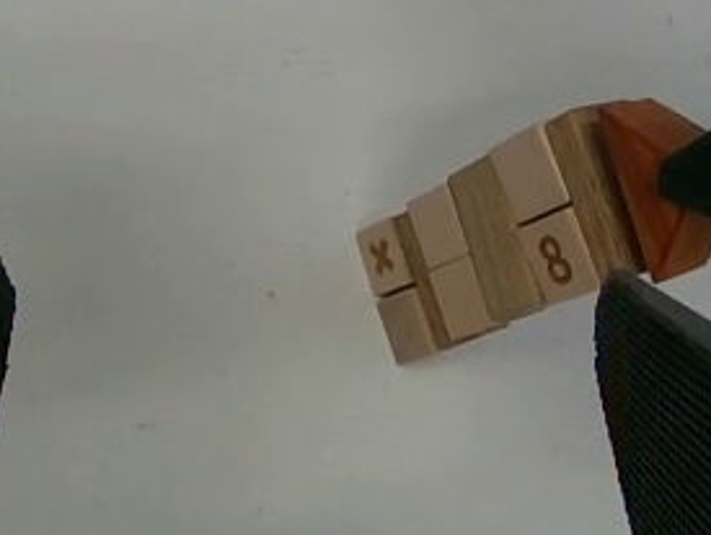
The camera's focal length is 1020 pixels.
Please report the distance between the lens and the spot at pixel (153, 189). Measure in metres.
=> 0.420
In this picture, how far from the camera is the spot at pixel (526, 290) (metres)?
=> 0.377
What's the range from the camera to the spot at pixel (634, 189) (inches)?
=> 13.0
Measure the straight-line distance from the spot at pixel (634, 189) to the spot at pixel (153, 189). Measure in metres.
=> 0.197
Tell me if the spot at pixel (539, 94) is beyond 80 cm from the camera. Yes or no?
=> No
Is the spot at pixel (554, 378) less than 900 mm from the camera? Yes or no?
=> Yes
